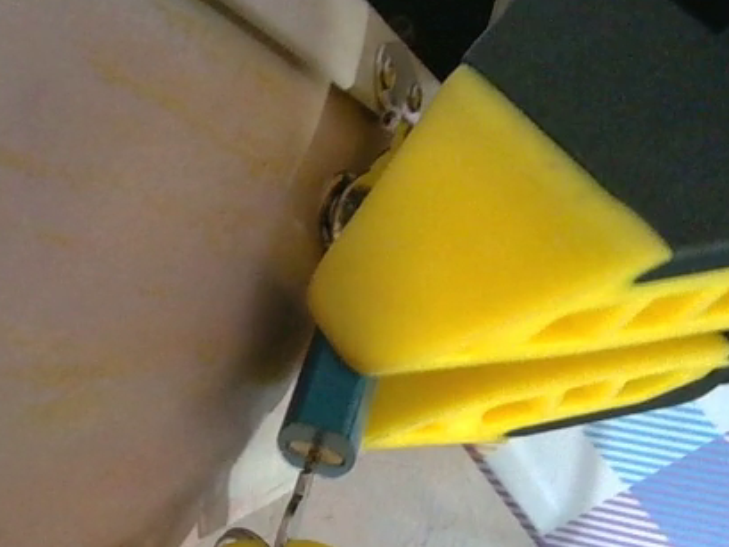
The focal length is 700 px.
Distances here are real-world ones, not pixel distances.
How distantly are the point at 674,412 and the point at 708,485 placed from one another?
0.220ft

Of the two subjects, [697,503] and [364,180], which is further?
[697,503]

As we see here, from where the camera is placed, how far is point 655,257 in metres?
0.08

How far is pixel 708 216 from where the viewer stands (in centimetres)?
8.4

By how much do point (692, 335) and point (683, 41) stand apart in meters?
0.04

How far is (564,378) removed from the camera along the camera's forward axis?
10.3cm

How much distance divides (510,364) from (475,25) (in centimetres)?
9.4

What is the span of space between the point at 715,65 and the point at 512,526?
1.709 feet

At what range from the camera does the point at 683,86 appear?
94mm

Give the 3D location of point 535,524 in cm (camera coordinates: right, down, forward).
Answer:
(15.6, 23.2, 65.3)

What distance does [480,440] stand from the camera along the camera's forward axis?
0.391 ft

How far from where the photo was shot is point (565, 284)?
8.2 cm

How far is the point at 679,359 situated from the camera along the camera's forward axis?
108 millimetres

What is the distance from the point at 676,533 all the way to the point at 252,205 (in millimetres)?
648

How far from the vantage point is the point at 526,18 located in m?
0.10

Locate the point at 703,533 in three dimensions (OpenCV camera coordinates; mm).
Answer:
(286, 222, 619)

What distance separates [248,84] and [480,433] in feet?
0.22

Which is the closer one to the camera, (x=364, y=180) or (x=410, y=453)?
(x=364, y=180)

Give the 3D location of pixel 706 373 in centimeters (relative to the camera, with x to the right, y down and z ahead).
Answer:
(5.4, 1.6, 11.9)

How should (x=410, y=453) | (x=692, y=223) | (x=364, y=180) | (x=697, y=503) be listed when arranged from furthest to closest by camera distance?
(x=697, y=503)
(x=410, y=453)
(x=364, y=180)
(x=692, y=223)

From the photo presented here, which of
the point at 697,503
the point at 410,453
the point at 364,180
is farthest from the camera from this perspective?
the point at 697,503

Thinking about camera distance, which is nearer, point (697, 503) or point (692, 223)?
point (692, 223)

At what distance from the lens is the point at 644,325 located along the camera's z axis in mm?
93
